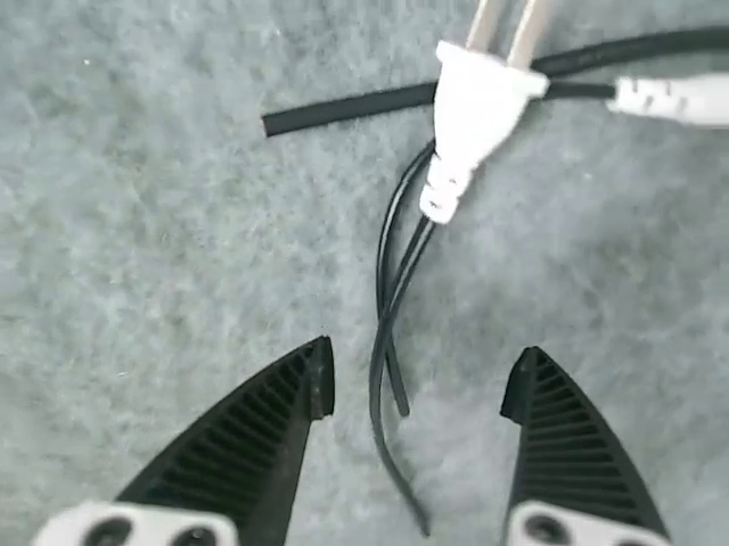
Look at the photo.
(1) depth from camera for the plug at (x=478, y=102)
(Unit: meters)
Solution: roughly 0.125 m
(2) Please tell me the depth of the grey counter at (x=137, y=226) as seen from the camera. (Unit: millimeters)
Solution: roughly 147 mm
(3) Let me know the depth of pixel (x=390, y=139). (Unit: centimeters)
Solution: roughly 13.9 cm
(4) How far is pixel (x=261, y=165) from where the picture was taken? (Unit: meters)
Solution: roughly 0.141 m
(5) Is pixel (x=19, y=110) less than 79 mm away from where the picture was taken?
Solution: no
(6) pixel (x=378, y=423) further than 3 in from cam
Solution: yes
